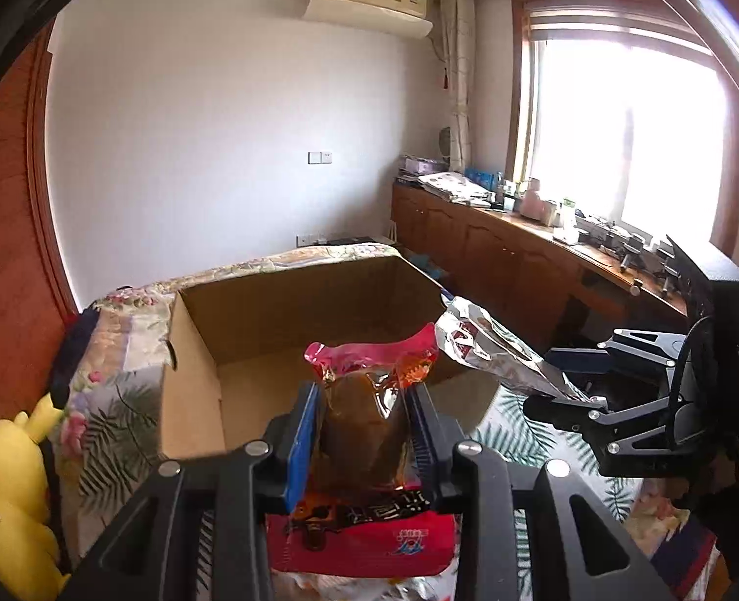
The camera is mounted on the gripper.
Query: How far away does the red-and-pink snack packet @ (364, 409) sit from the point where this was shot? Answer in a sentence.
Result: The camera is 4.3 inches from the red-and-pink snack packet @ (364, 409).
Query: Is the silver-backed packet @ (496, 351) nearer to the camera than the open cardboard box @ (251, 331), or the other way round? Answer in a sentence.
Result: Pretty sure it's the silver-backed packet.
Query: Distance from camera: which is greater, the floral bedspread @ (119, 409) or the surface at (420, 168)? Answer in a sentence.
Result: The surface at (420, 168) sits farther back.
